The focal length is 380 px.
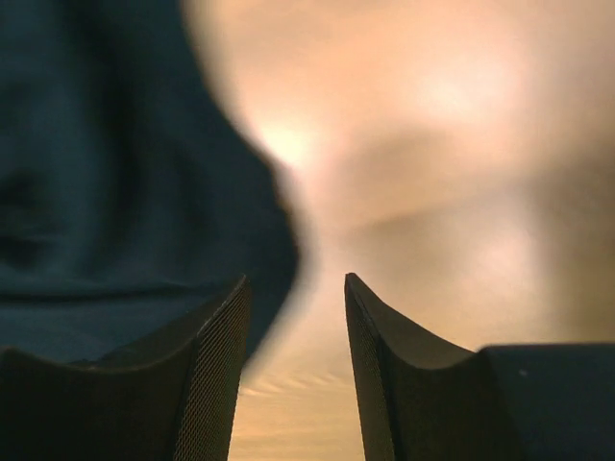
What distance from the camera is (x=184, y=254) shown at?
240 mm

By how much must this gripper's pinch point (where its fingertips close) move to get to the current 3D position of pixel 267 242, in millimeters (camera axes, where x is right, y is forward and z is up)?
(-20, 84, 14)

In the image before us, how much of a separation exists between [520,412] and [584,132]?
198 millimetres

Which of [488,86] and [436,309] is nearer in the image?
[488,86]

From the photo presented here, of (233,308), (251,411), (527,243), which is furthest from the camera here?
(251,411)

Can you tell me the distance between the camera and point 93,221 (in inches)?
9.40

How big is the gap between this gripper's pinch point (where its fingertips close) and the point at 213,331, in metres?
0.059

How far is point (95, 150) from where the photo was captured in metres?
0.229

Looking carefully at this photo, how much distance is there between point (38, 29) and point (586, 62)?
30.0 centimetres

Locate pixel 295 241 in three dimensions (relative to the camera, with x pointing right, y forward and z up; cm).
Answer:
(-0.8, 23.0, -0.5)

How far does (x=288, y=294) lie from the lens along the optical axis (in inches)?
9.40

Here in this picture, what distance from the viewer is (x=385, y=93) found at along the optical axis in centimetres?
19.9

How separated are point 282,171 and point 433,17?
11.1 centimetres

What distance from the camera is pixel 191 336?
8.7cm

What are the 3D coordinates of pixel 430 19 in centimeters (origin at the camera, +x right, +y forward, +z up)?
(6.0, 18.6, 10.6)

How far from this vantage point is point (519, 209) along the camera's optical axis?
195 millimetres

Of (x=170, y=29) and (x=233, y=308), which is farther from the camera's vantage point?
(x=170, y=29)

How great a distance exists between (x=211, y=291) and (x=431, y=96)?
17.3 cm

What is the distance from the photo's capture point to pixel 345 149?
0.210m

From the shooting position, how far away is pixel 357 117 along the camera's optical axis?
0.205 meters

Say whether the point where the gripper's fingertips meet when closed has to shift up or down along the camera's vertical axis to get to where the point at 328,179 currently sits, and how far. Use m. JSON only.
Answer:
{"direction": "up", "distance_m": 0.050}

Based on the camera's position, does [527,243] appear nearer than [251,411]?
Yes

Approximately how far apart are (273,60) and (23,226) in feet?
0.640

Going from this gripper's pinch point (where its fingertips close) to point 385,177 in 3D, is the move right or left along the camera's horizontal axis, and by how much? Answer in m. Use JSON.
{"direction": "right", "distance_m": 0.047}

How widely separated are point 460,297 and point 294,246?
3.93 inches

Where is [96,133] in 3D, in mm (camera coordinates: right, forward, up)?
(-129, 228, 60)

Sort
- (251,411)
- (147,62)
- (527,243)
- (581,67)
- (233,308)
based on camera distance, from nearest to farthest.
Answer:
(233,308) → (581,67) → (527,243) → (147,62) → (251,411)
